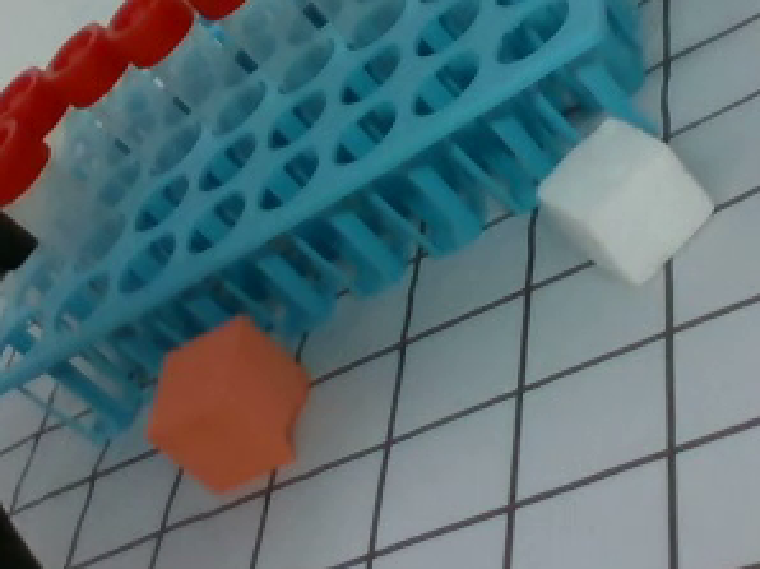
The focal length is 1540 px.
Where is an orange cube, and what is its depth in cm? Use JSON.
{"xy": [228, 401], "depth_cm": 44.1}
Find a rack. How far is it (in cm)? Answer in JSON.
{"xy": [363, 141], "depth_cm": 46.9}
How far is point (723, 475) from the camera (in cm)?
34.8
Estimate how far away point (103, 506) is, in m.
0.510
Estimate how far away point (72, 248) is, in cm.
53.3
